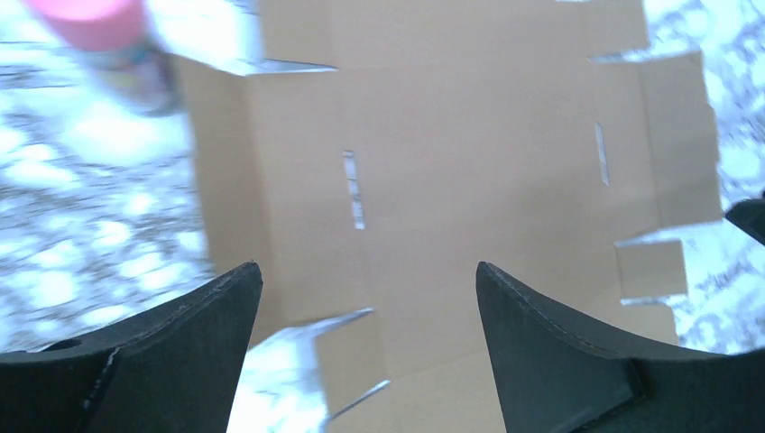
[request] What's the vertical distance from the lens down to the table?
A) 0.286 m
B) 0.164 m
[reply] A
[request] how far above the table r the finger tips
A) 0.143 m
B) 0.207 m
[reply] A
